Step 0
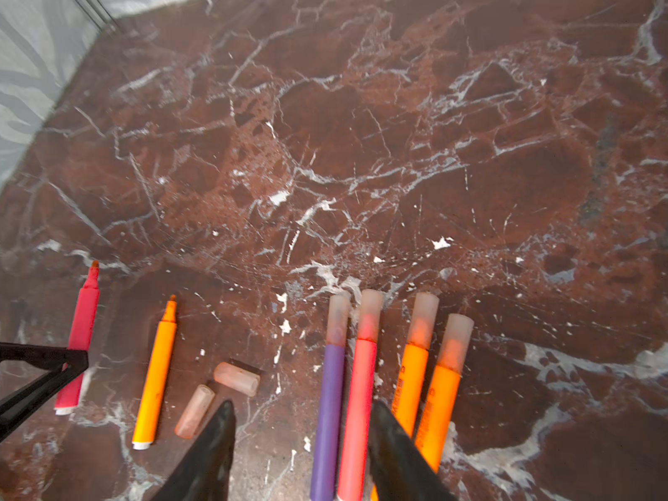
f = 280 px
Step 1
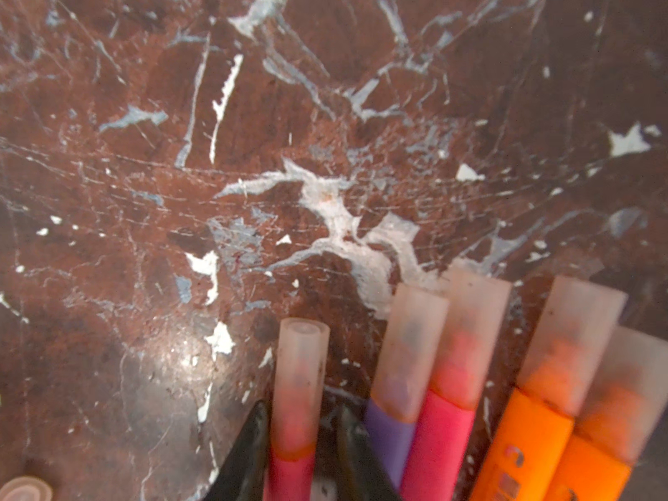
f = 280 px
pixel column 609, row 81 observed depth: 98 mm
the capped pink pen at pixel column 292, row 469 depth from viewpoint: 83 mm
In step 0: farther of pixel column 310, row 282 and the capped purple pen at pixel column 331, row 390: Pixel column 310, row 282
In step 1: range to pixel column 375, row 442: 87 mm
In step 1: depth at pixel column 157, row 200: 85 mm
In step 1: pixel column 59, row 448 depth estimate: 87 mm
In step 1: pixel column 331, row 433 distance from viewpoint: 97 mm
